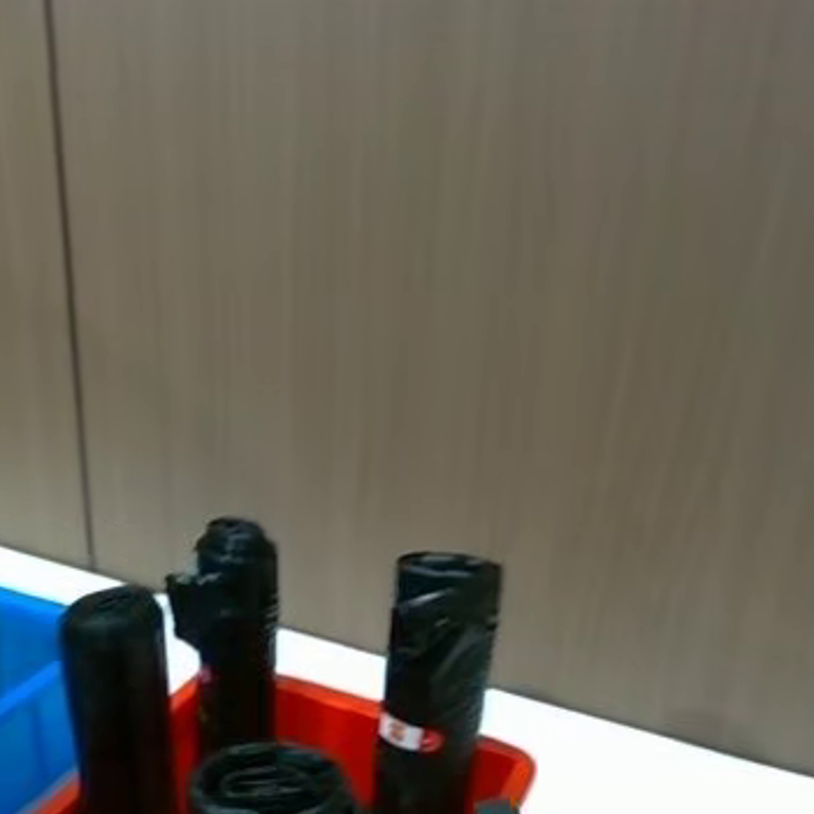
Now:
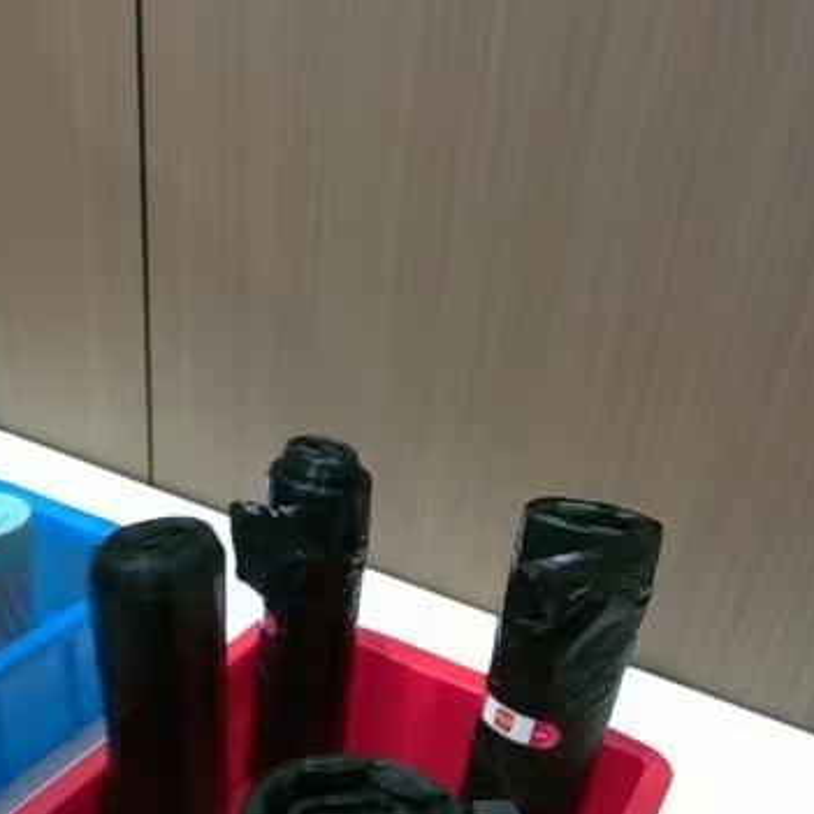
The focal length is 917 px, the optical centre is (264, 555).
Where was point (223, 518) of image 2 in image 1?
[159, 590]
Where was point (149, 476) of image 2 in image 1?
[90, 564]
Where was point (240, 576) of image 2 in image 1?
[177, 634]
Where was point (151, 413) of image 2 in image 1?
[90, 508]
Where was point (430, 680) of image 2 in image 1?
[339, 711]
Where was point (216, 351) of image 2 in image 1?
[144, 451]
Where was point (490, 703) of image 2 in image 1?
[384, 720]
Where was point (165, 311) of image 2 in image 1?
[98, 419]
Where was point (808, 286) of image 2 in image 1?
[612, 374]
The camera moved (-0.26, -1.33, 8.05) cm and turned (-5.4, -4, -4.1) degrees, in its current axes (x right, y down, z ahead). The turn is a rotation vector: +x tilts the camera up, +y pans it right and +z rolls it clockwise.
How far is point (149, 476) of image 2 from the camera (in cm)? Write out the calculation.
Match in image 1: (90, 564)
Lens distortion: small
Without the rotation = (90, 564) rotated by (5.4, 4, 4.1) degrees = (158, 468)
Parallax in x = 158 - 149 = 9 px, too small to triangulate
Estimated depth ≈ 67.5 cm
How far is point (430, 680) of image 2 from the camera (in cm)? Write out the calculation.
Match in image 1: (339, 711)
Lens distortion: small
Without the rotation = (339, 711) rotated by (5.4, 4, 4.1) degrees = (394, 631)
Parallax in y = 631 - 680 = -49 px
Pixels from centre = 631 - 555 = 76 px
Depth = (focal length * move down - pixels from centre * move ahead) / parallax = (917 * (-1.33) - 76 * 8.05) / (-49) = (-1219.61 - 611.8) / (-49) = -1831.41 / (-49) = 37.4 cm
